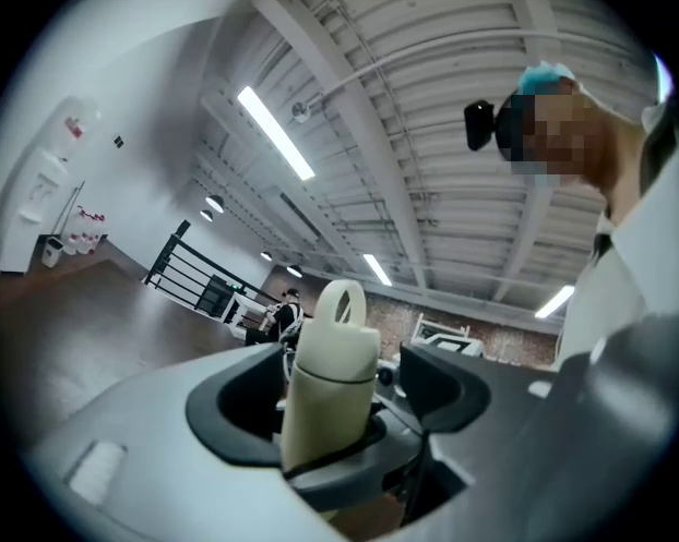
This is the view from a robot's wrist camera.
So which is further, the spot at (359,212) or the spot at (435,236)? the spot at (359,212)
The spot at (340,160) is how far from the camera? approx. 193 cm
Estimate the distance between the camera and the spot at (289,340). approx. 193 cm
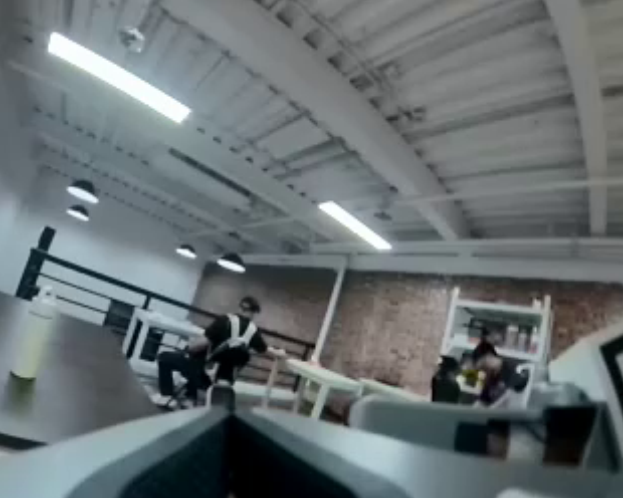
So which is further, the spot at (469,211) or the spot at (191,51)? the spot at (469,211)
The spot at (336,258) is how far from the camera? approx. 517 cm
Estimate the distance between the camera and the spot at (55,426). approx. 35 cm
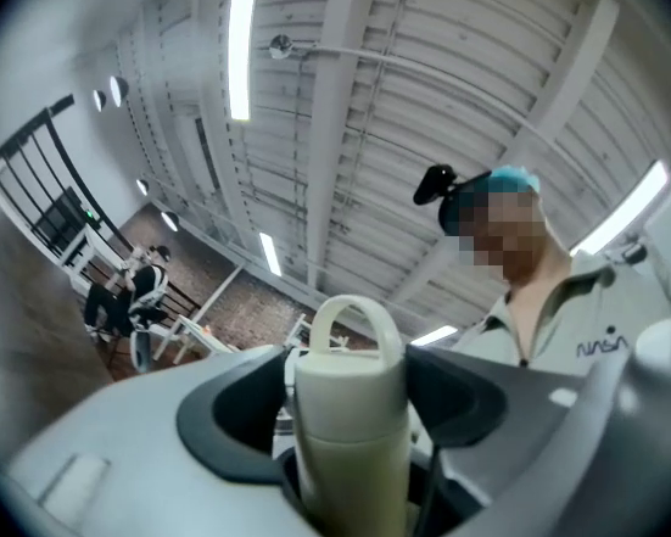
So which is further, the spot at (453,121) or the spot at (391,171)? the spot at (391,171)
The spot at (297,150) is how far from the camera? approx. 189 cm
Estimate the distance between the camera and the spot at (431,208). approx. 174 cm
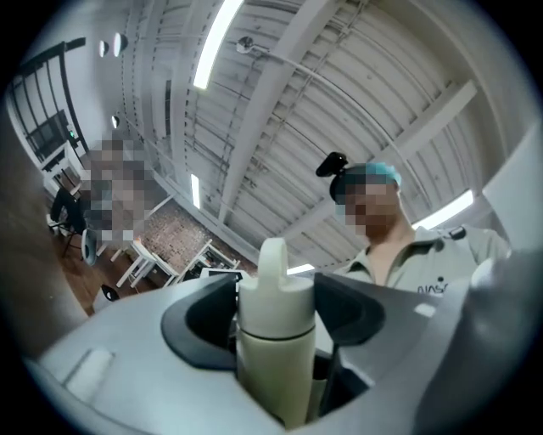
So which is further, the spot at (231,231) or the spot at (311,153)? the spot at (231,231)
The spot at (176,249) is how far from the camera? approx. 297 cm
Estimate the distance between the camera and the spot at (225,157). approx. 233 cm
